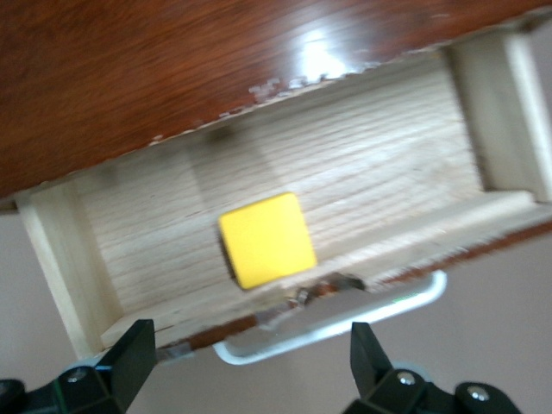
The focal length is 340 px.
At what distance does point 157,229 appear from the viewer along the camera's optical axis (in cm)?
25.0

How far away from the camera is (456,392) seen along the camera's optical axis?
9.7cm

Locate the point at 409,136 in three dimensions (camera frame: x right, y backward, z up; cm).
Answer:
(9.8, -24.9, 5.4)

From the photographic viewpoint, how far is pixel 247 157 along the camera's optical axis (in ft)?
0.815

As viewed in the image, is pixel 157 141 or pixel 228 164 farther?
pixel 228 164

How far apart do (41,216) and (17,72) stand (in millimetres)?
83

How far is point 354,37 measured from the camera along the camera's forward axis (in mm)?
161

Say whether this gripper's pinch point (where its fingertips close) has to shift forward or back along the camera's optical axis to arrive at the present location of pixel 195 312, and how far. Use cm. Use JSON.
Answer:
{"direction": "forward", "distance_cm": 4.7}

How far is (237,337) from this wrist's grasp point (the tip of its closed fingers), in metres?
0.072

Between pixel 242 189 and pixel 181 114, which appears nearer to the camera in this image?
pixel 181 114

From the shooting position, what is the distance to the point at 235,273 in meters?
0.252

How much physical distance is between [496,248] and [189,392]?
1.147ft

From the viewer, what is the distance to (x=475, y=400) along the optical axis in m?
0.093

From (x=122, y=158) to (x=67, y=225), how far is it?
0.304 ft

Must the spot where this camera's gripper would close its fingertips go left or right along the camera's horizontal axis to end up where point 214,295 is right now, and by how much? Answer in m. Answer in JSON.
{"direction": "left", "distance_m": 0.032}

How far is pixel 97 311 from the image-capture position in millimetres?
223

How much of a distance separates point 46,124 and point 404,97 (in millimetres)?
229

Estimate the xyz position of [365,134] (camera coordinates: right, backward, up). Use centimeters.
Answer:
(6.5, -24.8, 5.5)

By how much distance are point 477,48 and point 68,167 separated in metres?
0.271

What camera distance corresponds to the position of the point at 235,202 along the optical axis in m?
0.250

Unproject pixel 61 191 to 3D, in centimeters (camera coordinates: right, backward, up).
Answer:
(-14.8, -22.6, 1.1)

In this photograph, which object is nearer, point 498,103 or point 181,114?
point 181,114

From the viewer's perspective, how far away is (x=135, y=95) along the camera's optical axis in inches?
6.36

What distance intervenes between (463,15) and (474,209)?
0.122 m

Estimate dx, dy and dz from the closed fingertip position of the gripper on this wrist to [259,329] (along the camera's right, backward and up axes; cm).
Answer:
(-0.2, -6.4, -2.3)
